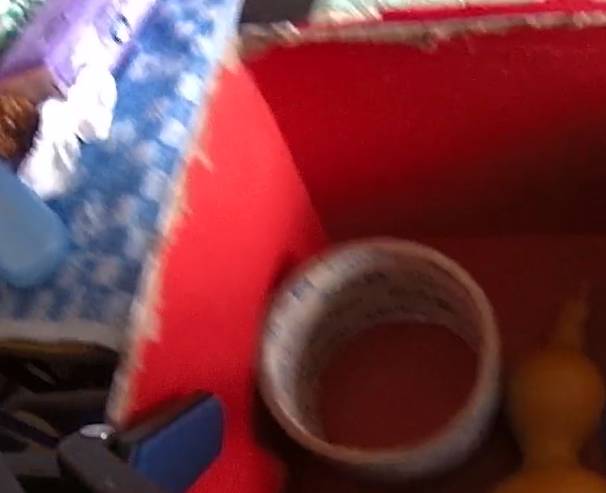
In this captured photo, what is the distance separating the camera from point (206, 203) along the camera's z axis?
0.576 ft

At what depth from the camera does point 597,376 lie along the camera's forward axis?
19.4cm

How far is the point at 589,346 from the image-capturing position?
8.74 inches

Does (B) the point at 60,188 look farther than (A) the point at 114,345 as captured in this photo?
Yes

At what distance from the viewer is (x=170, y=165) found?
0.396m

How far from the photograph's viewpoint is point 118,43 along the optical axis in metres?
0.474

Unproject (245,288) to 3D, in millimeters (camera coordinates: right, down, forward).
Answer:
(-19, 14, 196)

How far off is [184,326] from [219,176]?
49 mm

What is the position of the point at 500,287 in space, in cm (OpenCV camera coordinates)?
(8.8, 1.8, 25.2)

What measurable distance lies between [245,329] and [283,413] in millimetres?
31

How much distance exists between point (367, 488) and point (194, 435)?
117 mm

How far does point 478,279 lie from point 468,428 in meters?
0.090

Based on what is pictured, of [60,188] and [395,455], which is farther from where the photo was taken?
[60,188]

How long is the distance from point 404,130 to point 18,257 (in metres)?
0.282

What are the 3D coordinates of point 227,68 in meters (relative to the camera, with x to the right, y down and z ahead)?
(-0.026, -0.058, 0.189)

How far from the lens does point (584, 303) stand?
231 millimetres

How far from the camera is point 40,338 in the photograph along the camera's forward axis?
0.350 m

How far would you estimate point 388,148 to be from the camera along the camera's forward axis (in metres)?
0.218

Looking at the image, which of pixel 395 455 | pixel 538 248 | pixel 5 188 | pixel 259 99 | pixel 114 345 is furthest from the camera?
pixel 5 188

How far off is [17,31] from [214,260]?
0.482 meters

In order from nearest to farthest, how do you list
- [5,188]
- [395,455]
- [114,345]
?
[395,455] → [114,345] → [5,188]

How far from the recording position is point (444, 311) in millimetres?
232

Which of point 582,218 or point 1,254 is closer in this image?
point 582,218
